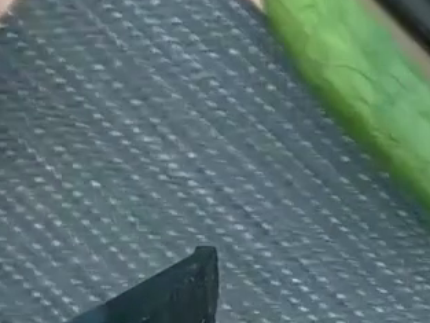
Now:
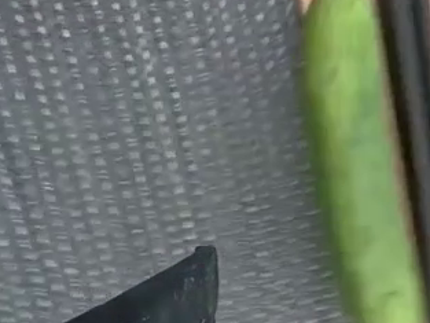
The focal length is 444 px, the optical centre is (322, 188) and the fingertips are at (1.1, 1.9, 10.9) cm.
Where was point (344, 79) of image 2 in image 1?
[337, 48]
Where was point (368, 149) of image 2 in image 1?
[409, 102]
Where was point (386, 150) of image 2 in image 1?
out of view
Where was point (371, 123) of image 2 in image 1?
[396, 73]
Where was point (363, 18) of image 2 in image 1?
out of view
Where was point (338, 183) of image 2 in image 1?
[398, 152]
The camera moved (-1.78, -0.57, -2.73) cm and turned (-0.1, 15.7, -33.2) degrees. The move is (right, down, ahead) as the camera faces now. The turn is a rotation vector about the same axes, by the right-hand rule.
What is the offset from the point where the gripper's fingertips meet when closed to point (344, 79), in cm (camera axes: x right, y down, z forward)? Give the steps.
In image 1: (337, 48)
Lens distortion: small
Corrected for the turn = (337, 48) rotated by (0.1, -15.7, 33.2) degrees = (296, 43)
Parallax in x = 296 - 344 = -48 px
Pixels from centre = 296 - 322 = -26 px
Depth = (focal length × move right - pixels from centre × move ahead) / parallax = (444 × (-1.78) - (-26) × (-2.73)) / (-48) = (-790.32 - 70.98) / (-48) = -861.3 / (-48) = 17.9 cm
Right of the camera = (x - centre x) × depth / focal length = (344 - 322) × 17.9 / 444 = 0.9 cm
Down from the camera = (y - centre y) × depth / focal length = (79 - 188) × 17.9 / 444 = -4.4 cm
Offset = (right, down, depth) - fingertips = (0.9, -4.4, 17.9) - (1.1, 1.9, 10.9) = (-0.2, -6.3, 7.0) cm
Would the fingertips close on that exact spot? no
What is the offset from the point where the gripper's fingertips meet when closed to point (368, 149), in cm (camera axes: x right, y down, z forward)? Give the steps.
In image 1: (409, 102)
Lens distortion: small
Corrected for the turn = (409, 102) rotated by (0.1, -15.7, 33.2) degrees = (325, 130)
Parallax in x = 325 - 368 = -43 px
Pixels from centre = 325 - 322 = 3 px
Depth = (focal length × move right - pixels from centre × move ahead) / parallax = (444 × (-1.78) - 3 × (-2.73)) / (-43) = (-790.32 - (-8.19)) / (-43) = -782.13 / (-43) = 18.2 cm
Right of the camera = (x - centre x) × depth / focal length = (368 - 322) × 18.2 / 444 = 1.9 cm
Down from the camera = (y - centre y) × depth / focal length = (149 - 188) × 18.2 / 444 = -1.6 cm
Offset = (right, down, depth) - fingertips = (1.9, -1.6, 18.2) - (1.1, 1.9, 10.9) = (0.8, -3.5, 7.3) cm
Would the fingertips close on that exact spot? no
